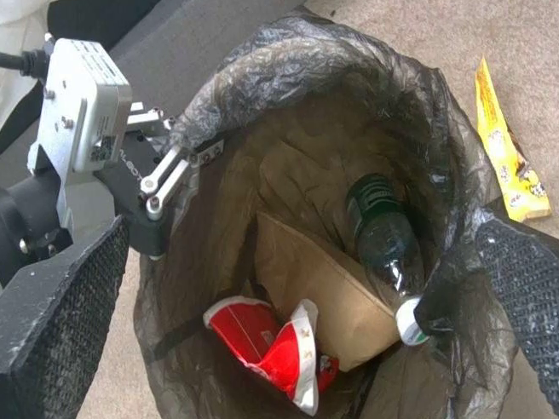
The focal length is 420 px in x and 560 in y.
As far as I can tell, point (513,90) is 63.8 centimeters from the camera.
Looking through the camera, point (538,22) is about 66.4 centimeters away.
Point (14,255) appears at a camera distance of 22.7 centimeters.
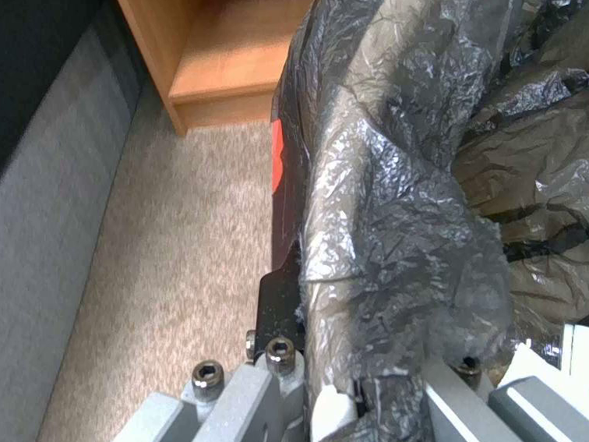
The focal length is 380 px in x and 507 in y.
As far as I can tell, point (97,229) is 59.1 centimeters from the camera.
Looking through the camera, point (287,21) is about 63.8 centimeters away.
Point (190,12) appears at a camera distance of 68.5 centimeters.
